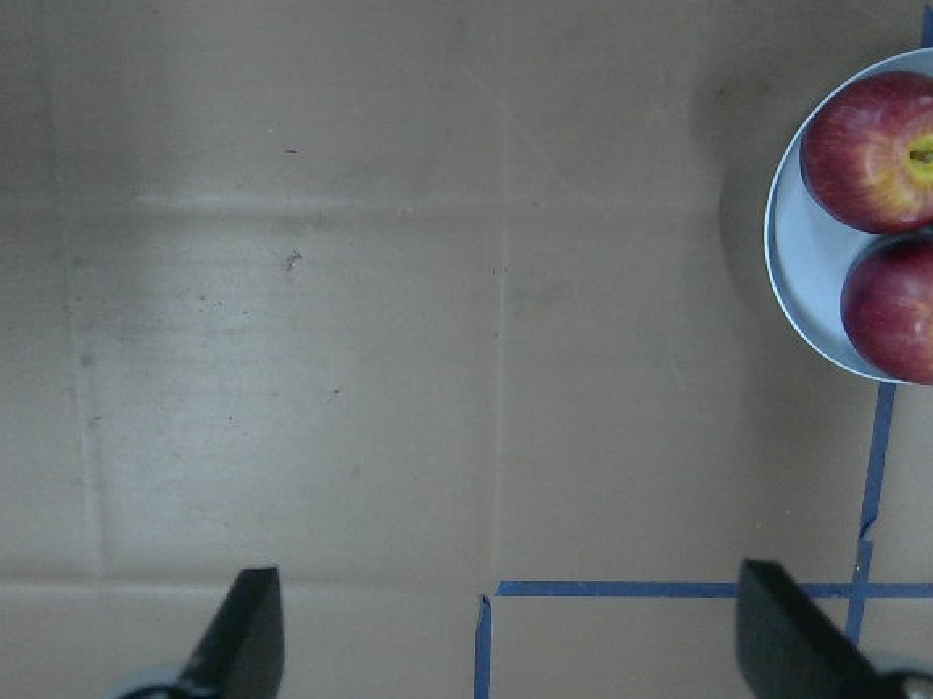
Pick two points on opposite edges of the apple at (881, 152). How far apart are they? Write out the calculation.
Real size ~ 7.7 cm
Opposite edges: (881, 73), (881, 232)
Size in the image = 232 - 73 = 159 px
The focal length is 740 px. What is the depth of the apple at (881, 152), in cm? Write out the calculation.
Depth = focal length * real size / size in the image = 740 * 7.7 / 159 = 35.8 cm
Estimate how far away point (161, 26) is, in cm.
40.3
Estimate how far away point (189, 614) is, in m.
0.472
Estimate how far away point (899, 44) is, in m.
0.403
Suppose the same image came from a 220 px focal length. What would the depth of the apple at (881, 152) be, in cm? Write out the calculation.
Depth = focal length * real size / size in the image = 220 * 7.7 / 159 = 10.7 cm
